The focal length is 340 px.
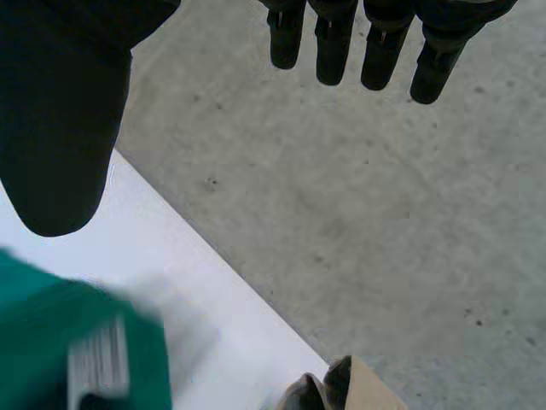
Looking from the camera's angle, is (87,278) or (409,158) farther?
(409,158)

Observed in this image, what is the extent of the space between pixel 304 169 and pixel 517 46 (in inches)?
13.27

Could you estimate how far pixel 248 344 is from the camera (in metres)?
0.39

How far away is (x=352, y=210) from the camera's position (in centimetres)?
51.4

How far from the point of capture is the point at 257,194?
535 millimetres

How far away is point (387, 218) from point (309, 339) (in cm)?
23.0

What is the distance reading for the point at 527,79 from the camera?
46.0cm

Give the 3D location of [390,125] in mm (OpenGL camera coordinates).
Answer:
(177, 113, -494)

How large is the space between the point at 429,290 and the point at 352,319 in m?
0.12

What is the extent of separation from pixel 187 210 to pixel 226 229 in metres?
0.07

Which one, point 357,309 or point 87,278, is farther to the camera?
point 357,309

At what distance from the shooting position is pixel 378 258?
516 mm

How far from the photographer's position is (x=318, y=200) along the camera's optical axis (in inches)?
20.50

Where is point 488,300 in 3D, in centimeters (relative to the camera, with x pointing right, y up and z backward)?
(32.7, -14.7, -49.9)

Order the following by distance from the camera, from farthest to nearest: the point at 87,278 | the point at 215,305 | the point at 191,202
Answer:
the point at 191,202
the point at 215,305
the point at 87,278

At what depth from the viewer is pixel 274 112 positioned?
1.698ft

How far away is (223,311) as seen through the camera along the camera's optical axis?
40.8 centimetres
